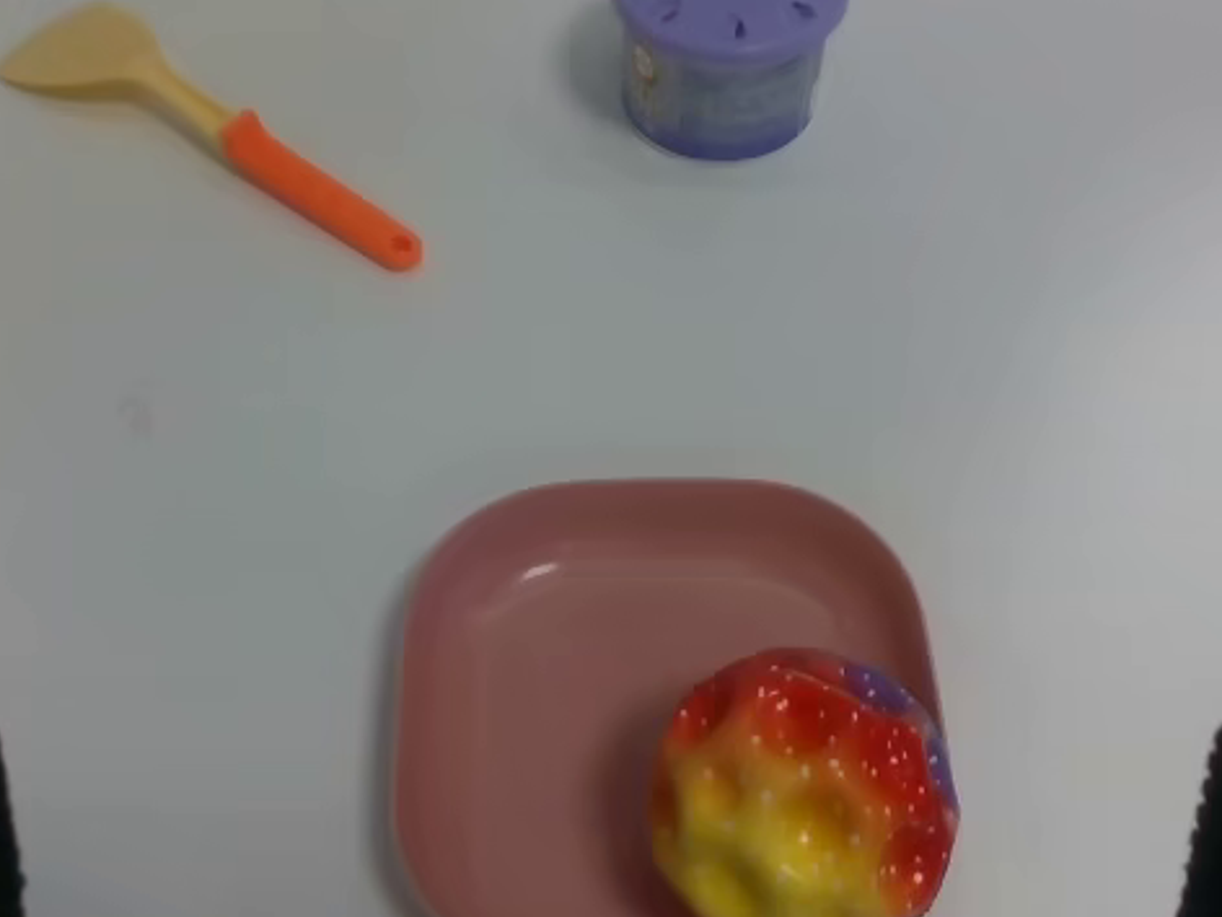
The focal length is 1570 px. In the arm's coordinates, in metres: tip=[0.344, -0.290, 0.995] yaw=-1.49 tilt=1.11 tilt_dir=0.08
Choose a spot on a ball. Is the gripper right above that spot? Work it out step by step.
Ball: at (803, 806)
Spot straight below the gripper: below the image
Offset right in the image: about 0.052 m
Offset up in the image: about 0.099 m
Image right, in the arm's axes = (cos(yaw), sin(yaw)) = (cos(-1.49), sin(-1.49)) = (0.081, -0.997)
Image up, in the arm's axes = (-sin(yaw), cos(yaw)) = (0.997, 0.081)
Move = offset right * image right + offset up * image up = 0.052 * (0.081, -0.997) + 0.099 * (0.997, 0.081) = (0.103, -0.044) m
Target = tip + move = (0.344, -0.290) + (0.103, -0.044) = (0.447, -0.334) m
Length of the move = sqrt(0.103^2 + (-0.044)^2) = 0.112 m
Lined up (within 0.02 m)? 0.112 >= 0.02, so no
